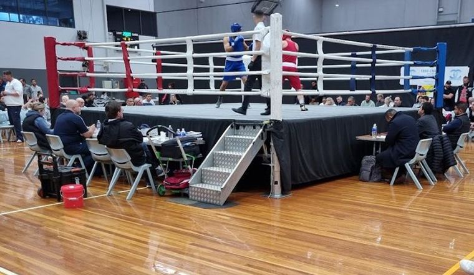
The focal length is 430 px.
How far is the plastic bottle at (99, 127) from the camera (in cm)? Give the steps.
Edge pixels: (98, 119), (97, 135)
True span ≈ 23.1 cm
Apparent span = √((98 − 97)² + (135 − 119)²) = 16 px
Depth = focal length × true span / apparent span = 430 × 23.1 / 16 = 620.8 cm
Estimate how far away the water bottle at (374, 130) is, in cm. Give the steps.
Edge pixels: (374, 123), (374, 137)
True span ≈ 20.0 cm
Apparent span = 137 − 123 = 14 px
Depth = focal length × true span / apparent span = 430 × 20.0 / 14 = 614.3 cm
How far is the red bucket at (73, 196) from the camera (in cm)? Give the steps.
Edge pixels: (72, 184), (72, 208)
True span ≈ 25.4 cm
Apparent span = 208 − 184 = 24 px
Depth = focal length × true span / apparent span = 430 × 25.4 / 24 = 455.1 cm
